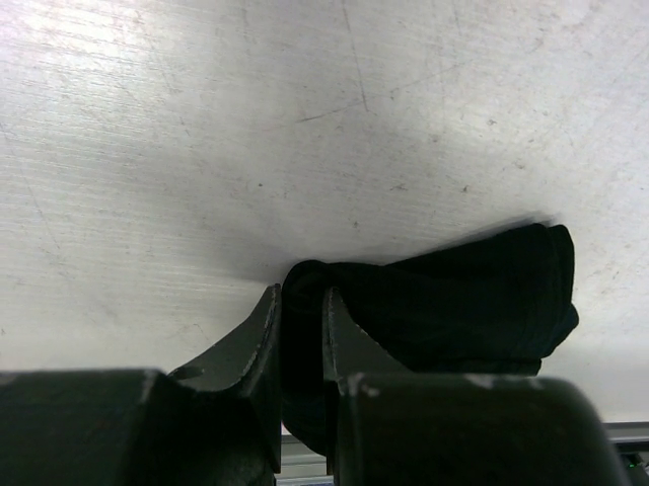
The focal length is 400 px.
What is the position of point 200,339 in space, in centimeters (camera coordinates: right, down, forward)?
(-5.3, 4.0, 17.4)

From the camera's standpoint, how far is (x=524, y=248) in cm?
15.6

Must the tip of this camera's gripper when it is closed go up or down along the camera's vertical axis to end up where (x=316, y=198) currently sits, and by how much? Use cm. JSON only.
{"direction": "up", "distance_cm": 3.3}

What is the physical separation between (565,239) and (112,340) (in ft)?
0.62

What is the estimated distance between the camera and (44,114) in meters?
0.10

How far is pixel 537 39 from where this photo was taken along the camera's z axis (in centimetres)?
10.7

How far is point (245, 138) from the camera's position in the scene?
11.4 centimetres

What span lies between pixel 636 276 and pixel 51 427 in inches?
9.35

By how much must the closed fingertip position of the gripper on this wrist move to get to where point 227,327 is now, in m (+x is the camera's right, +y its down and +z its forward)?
(-0.036, 0.017, 0.022)

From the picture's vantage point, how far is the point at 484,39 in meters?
0.10

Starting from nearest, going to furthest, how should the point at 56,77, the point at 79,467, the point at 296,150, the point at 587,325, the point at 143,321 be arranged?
the point at 79,467
the point at 56,77
the point at 296,150
the point at 143,321
the point at 587,325

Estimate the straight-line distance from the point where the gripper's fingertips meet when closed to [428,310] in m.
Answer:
0.05

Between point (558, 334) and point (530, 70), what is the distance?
12.9cm

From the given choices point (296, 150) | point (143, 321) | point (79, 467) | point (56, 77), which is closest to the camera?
point (79, 467)

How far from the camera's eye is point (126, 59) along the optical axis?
0.10 meters

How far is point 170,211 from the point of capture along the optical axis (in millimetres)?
127

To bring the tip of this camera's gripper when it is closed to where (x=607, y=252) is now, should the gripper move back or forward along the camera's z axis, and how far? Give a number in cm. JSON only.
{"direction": "forward", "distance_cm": 2.6}

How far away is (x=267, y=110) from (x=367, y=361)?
7.2cm

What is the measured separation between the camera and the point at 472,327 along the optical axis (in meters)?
0.17

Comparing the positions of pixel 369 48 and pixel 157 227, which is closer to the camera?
pixel 369 48

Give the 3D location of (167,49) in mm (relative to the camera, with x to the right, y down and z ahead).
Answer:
(-37, -48, 95)

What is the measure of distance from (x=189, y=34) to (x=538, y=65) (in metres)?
0.10

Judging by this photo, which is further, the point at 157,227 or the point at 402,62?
the point at 157,227

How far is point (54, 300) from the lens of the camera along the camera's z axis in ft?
0.48

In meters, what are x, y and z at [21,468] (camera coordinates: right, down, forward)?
(-0.022, 0.016, 0.029)

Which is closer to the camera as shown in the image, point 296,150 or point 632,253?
point 296,150

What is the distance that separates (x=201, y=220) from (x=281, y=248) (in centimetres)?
3.0
